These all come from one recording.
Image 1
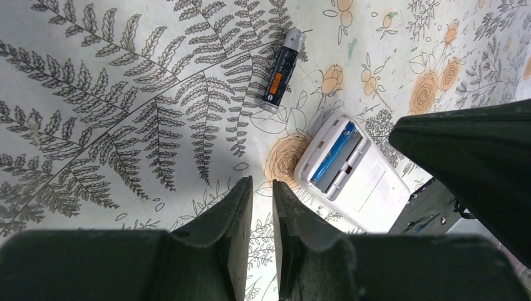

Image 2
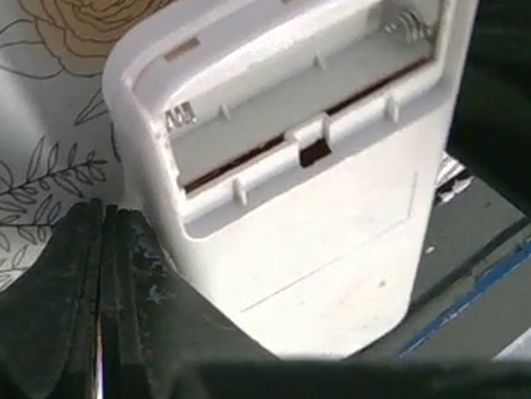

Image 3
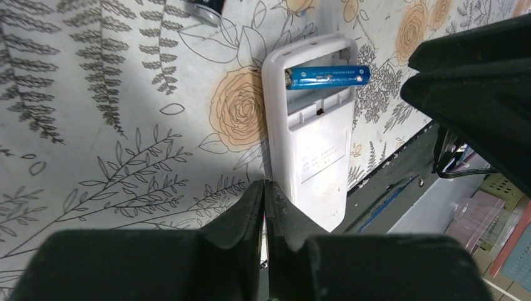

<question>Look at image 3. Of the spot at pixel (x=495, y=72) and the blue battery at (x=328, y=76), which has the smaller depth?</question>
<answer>the spot at pixel (x=495, y=72)</answer>
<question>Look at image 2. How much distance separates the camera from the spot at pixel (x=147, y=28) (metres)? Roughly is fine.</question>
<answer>around 0.10 m</answer>
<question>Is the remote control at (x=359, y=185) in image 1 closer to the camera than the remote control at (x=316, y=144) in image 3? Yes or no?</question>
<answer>no</answer>
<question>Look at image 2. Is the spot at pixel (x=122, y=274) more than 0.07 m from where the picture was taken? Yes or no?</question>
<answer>yes</answer>
